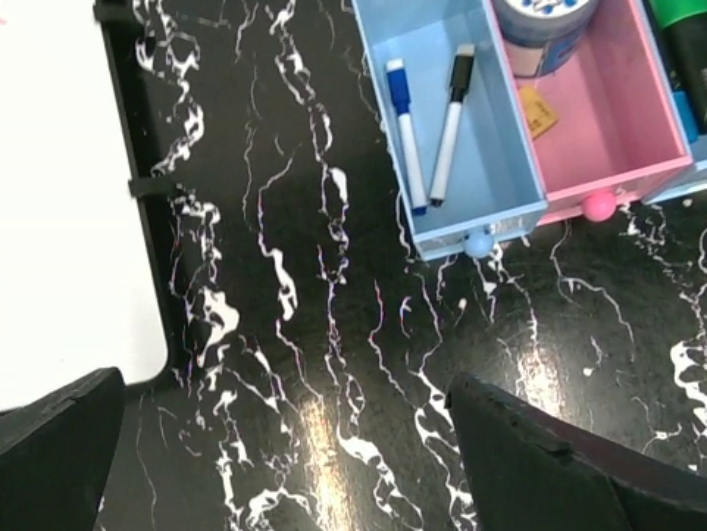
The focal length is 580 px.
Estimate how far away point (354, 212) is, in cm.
41.3
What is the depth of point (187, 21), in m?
0.45
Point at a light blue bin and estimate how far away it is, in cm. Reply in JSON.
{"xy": [418, 12], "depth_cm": 38.9}
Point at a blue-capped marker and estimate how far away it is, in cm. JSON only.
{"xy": [399, 86], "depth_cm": 39.8}
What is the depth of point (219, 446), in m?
0.42
